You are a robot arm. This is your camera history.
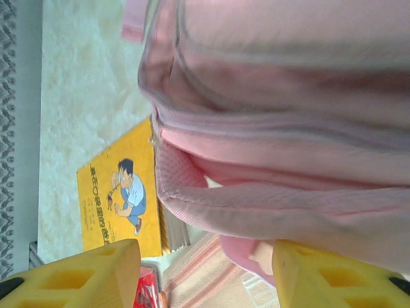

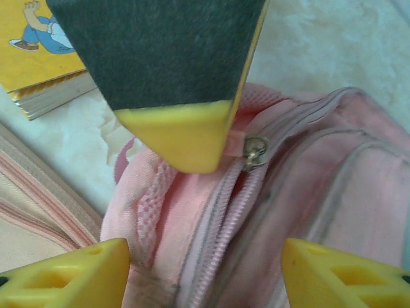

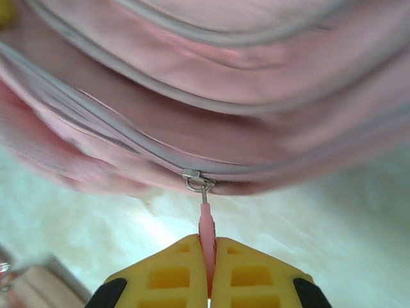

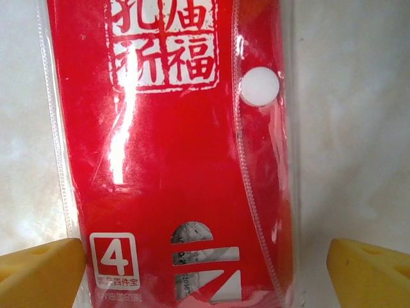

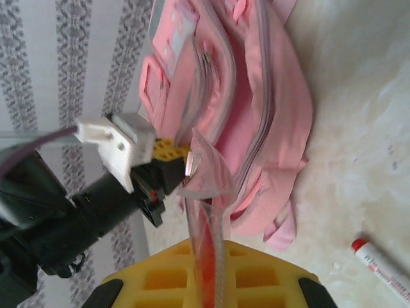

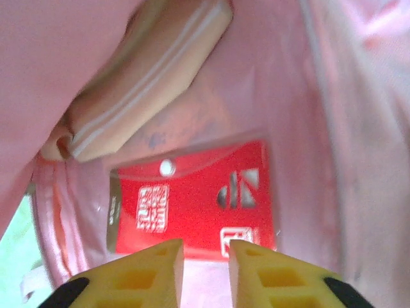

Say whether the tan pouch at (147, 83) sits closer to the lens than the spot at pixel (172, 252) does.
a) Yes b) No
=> b
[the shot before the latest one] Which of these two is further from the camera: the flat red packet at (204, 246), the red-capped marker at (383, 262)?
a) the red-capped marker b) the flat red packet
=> a
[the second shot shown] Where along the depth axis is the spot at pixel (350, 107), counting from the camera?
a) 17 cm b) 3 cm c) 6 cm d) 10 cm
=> a
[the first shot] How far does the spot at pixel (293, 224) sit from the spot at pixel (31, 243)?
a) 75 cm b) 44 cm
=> a
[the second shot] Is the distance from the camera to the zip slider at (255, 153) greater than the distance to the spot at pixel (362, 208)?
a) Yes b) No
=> b
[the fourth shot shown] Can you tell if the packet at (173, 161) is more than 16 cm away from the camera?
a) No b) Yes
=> a
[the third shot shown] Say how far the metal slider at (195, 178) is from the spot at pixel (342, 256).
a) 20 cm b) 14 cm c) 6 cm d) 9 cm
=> d
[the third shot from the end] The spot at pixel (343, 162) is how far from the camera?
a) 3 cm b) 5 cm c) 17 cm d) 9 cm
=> d
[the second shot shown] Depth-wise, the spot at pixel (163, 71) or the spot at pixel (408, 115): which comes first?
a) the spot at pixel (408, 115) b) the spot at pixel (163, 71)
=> b
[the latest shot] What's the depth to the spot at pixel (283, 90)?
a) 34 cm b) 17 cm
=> b
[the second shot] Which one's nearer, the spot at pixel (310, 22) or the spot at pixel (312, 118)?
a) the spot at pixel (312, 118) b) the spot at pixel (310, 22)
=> a
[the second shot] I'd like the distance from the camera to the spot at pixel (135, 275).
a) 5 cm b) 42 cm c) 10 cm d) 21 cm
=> c
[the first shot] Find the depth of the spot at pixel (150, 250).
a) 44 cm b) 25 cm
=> b
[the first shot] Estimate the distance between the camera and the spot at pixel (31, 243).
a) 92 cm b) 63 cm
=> b
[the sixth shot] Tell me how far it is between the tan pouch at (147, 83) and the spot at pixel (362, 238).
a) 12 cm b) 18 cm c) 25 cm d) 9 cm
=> b
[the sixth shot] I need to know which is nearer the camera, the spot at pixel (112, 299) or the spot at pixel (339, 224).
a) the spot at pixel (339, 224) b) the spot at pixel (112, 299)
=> b
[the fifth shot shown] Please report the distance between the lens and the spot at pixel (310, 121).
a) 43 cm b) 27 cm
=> b
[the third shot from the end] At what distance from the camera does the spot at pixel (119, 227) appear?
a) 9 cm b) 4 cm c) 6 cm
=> a
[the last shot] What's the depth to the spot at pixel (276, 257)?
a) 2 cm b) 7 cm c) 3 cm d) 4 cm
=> b
